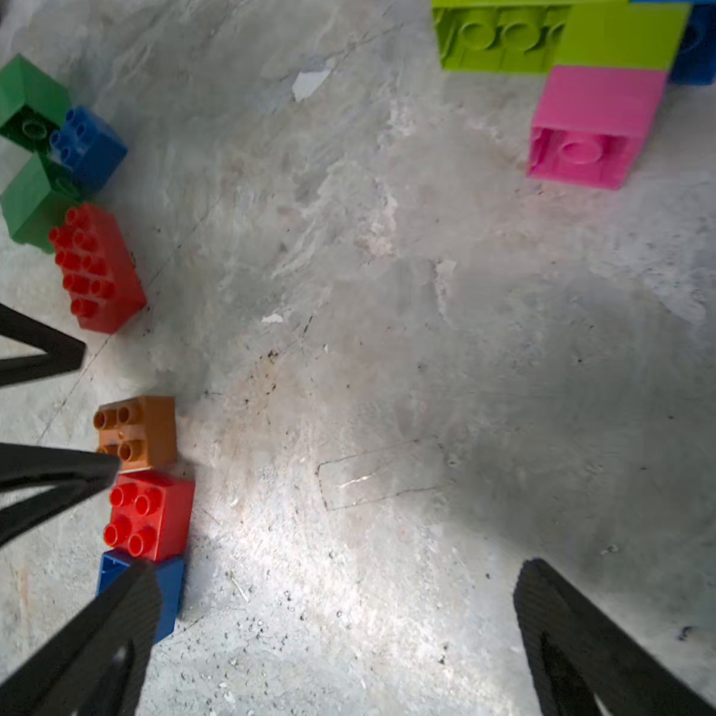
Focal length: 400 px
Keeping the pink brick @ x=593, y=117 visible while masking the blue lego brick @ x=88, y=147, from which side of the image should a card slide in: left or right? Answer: left
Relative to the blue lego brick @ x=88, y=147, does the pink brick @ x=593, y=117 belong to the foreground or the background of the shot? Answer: the foreground
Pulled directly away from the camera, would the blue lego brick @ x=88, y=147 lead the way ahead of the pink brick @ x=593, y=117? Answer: yes
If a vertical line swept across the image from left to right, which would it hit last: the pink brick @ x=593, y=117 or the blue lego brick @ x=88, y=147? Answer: the pink brick
